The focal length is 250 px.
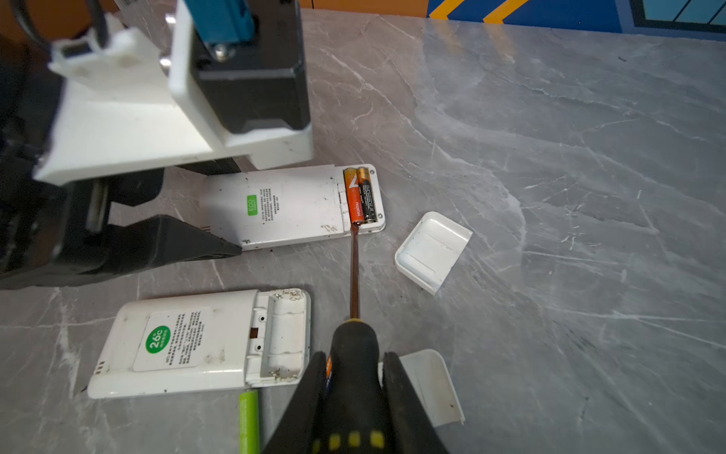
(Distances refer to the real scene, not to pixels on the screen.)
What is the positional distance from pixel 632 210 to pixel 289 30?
0.927 feet

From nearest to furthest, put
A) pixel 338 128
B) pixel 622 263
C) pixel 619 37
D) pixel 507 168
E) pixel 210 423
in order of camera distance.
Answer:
pixel 210 423, pixel 622 263, pixel 507 168, pixel 338 128, pixel 619 37

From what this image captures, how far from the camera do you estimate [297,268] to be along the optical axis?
19.7cm

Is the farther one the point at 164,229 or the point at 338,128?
the point at 338,128

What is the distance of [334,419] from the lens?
0.065 meters

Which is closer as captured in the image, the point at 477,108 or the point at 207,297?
the point at 207,297

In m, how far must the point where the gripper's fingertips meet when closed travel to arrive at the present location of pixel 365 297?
0.088

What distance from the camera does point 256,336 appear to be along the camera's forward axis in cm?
16.1

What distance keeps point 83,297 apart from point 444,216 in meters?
0.283

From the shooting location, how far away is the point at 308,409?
2.59 inches

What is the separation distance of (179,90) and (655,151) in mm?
372

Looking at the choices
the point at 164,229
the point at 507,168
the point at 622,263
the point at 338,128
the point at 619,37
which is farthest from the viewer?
the point at 619,37

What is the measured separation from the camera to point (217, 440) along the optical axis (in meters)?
0.145

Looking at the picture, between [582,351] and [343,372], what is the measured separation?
0.556ft

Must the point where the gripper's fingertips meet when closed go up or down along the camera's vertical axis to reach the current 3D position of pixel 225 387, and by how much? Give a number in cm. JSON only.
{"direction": "down", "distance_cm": 3.9}

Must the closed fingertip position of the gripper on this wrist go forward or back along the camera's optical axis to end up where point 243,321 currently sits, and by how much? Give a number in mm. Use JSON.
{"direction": "forward", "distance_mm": 67}

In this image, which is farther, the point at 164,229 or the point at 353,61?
the point at 353,61

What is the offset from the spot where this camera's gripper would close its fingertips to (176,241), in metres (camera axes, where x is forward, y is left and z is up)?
(0.022, 0.081, 0.041)

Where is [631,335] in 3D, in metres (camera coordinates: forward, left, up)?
(0.160, -0.175, -0.068)

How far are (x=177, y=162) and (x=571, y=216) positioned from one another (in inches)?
10.52

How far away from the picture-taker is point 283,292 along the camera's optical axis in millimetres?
176

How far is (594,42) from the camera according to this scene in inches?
13.67

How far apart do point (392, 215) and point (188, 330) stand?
6.43 inches

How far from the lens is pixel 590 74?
0.310 meters

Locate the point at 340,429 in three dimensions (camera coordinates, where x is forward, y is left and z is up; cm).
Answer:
(6.2, 0.3, -4.8)

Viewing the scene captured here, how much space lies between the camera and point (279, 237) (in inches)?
7.22

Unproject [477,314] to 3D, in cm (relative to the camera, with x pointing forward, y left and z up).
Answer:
(17.2, -8.3, -6.0)
